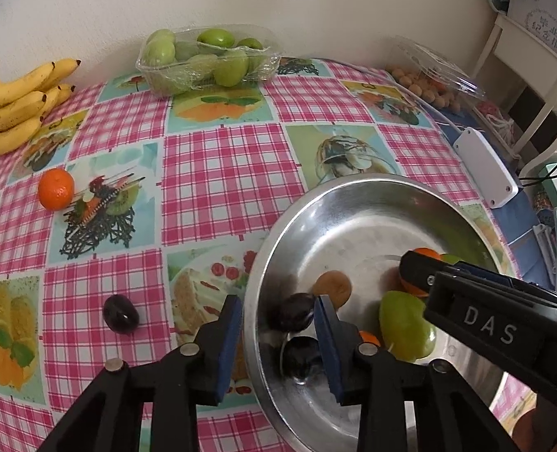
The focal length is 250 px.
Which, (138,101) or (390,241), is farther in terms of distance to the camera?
(138,101)

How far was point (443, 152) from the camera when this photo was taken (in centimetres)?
28.6

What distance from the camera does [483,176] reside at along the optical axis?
25.8 centimetres

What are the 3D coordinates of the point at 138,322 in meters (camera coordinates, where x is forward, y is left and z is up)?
(0.146, 0.097, -0.066)

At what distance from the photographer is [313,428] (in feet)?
0.380

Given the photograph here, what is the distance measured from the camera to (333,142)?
10.02 inches

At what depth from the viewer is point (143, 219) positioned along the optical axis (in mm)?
185

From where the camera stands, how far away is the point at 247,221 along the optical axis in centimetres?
19.6

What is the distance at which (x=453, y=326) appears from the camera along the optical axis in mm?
66

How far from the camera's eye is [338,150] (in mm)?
249

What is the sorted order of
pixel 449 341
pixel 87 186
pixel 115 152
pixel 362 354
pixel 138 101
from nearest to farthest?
pixel 362 354 < pixel 449 341 < pixel 87 186 < pixel 115 152 < pixel 138 101

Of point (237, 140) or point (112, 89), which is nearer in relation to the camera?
point (237, 140)

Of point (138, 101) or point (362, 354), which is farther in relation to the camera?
point (138, 101)

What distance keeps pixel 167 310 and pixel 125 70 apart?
39.0cm

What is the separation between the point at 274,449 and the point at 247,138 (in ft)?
0.868

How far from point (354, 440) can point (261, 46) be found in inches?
18.24

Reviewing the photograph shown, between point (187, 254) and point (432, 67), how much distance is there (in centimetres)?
42.3

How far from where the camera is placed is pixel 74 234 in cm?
16.9

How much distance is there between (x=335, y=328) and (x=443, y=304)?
42 millimetres

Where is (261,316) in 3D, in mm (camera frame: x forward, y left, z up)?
(136, 9, -51)

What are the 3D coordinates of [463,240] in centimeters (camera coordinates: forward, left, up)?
(19.2, -17.5, -1.2)

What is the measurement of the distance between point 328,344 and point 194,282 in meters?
0.114

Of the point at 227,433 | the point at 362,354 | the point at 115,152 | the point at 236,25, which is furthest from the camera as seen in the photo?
the point at 236,25
